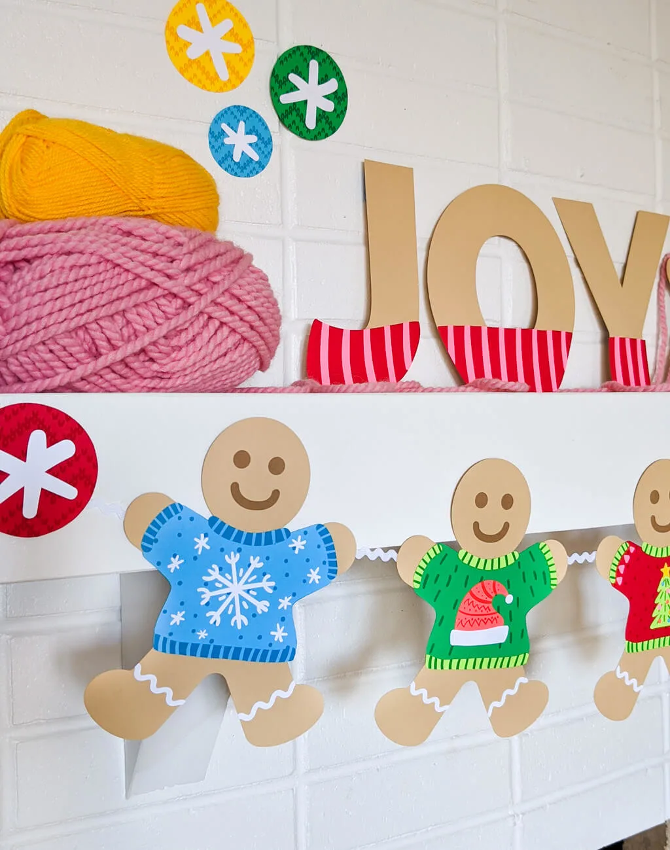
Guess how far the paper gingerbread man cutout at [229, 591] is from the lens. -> Around 577 mm.
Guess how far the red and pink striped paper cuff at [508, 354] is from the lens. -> Around 818 mm.
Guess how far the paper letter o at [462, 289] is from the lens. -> Around 803 mm.
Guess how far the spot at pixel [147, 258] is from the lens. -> Around 568 mm.
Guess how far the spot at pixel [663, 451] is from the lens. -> Around 710 mm.
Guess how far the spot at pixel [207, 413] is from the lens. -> Around 566 mm.
